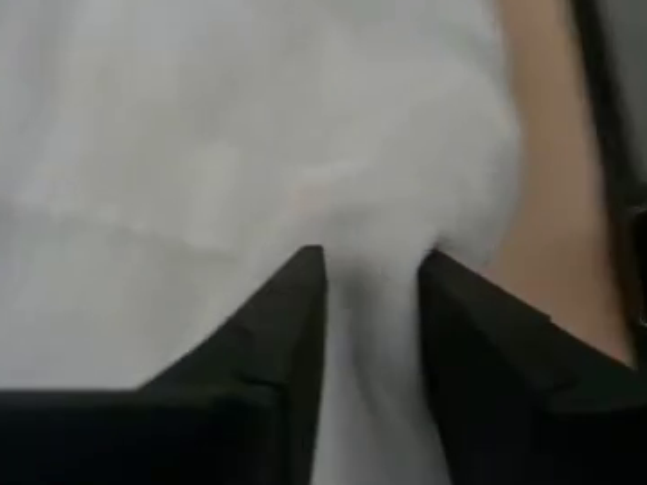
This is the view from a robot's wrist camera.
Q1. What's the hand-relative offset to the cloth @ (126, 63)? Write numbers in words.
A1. left by eight centimetres, up by two centimetres, forward by eleven centimetres

